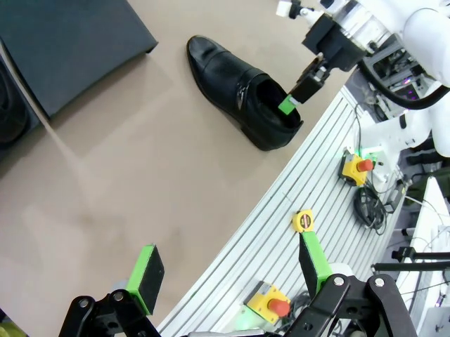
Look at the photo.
<question>gripper aperture needed for the black shoe at <236, 87>? Answer in cm.</question>
<answer>Maybe 10.0 cm.</answer>
<question>Distance of the grooved metal strip at <261, 252> relative to the black shoe at <236, 87>? Answer in cm.</question>
<answer>The distance is about 40.2 cm.</answer>
<question>distance camera the black shoe at <236, 87>
Answer in cm.</question>
<answer>The depth is 42.1 cm.</answer>
